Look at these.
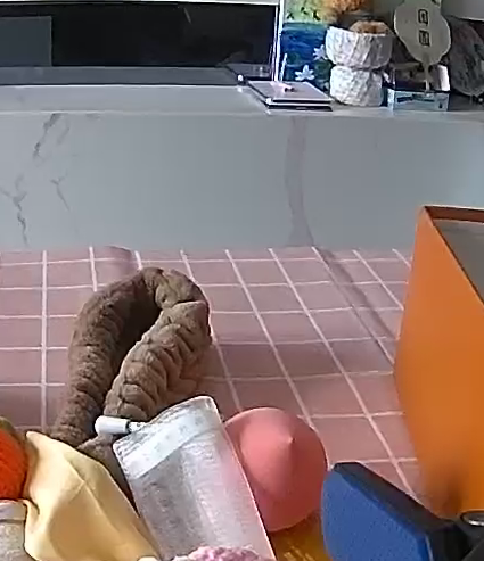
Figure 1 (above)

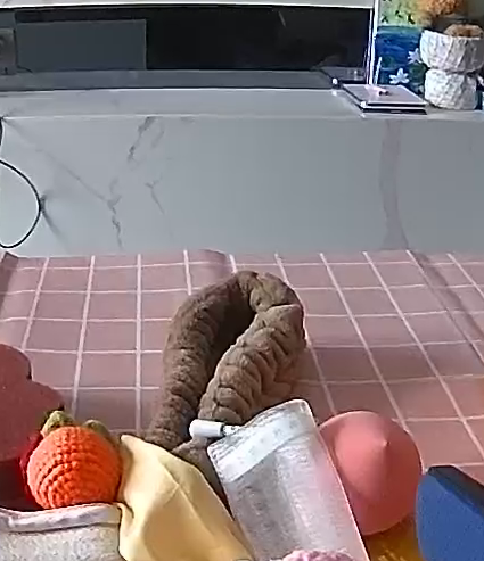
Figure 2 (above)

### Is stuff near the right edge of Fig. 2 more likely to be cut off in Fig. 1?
No.

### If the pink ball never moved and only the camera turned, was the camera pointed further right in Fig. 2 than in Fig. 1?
No.

